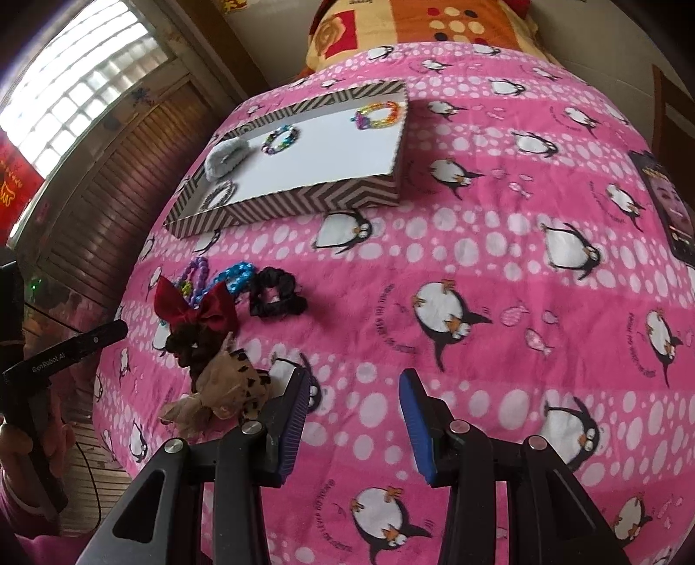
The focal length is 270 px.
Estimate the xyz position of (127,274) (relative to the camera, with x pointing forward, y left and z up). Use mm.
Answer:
(453, 512, 78)

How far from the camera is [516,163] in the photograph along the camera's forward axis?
7.55 inches

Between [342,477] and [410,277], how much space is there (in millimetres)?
141

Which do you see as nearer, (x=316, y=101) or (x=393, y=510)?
(x=393, y=510)

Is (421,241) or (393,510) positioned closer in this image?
(393,510)

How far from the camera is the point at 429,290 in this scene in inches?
6.91

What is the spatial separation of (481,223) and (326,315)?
13.8 cm

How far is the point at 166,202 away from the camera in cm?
52.2

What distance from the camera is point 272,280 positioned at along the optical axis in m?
0.202

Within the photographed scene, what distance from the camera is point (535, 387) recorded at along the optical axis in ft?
0.413

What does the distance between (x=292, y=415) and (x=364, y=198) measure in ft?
0.592

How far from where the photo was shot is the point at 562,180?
6.64 inches

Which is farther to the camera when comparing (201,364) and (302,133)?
(302,133)

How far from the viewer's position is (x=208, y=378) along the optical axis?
0.525ft

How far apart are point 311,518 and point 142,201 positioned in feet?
2.259

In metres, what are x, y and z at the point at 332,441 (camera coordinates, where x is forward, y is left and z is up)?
(0.155, 0.011, -0.085)

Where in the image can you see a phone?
[667,204]

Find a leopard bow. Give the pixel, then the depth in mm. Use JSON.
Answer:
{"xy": [226, 386], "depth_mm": 153}

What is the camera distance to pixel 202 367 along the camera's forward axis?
0.193 meters
